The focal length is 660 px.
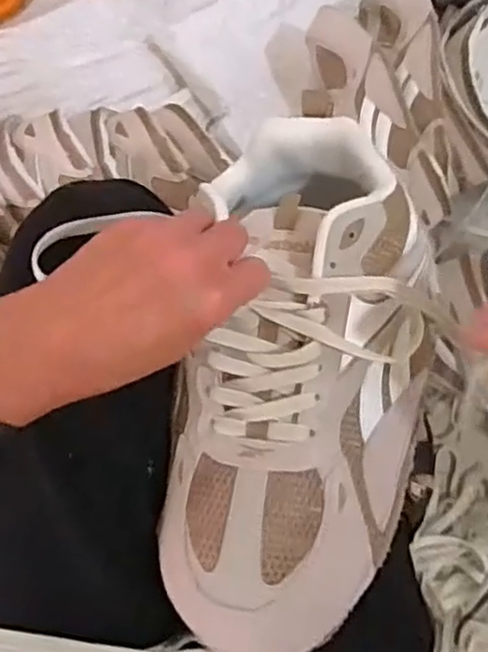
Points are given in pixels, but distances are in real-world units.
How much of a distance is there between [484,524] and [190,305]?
1.772 ft

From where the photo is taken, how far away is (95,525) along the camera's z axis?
37.6 centimetres

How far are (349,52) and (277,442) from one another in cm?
45.7

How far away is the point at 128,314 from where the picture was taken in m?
0.27

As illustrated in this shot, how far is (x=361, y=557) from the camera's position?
351 millimetres

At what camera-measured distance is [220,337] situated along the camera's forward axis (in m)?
0.35

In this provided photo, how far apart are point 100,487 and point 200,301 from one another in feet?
0.48

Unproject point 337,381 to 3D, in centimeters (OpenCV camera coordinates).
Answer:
(4.8, 2.6, 35.4)

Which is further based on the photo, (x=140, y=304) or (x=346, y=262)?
(x=346, y=262)

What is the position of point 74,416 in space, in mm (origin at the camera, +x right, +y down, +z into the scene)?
(-91, 45, 372)

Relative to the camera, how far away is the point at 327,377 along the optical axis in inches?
13.86

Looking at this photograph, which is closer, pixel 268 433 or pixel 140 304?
pixel 140 304

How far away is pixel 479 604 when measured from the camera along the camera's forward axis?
2.314 ft

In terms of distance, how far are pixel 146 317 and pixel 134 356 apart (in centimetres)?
1.7

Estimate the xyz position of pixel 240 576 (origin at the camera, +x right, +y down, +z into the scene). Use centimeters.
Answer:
(-0.2, 11.0, 33.3)

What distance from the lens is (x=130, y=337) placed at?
0.27 metres

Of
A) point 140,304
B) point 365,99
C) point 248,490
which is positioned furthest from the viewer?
point 365,99

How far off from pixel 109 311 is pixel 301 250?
136 mm

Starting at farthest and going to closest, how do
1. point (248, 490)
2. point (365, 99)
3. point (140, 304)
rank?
point (365, 99)
point (248, 490)
point (140, 304)

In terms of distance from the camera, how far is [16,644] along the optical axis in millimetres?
365

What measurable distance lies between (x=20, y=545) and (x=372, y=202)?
25.5cm

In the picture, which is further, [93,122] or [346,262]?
[93,122]

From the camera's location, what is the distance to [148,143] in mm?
563
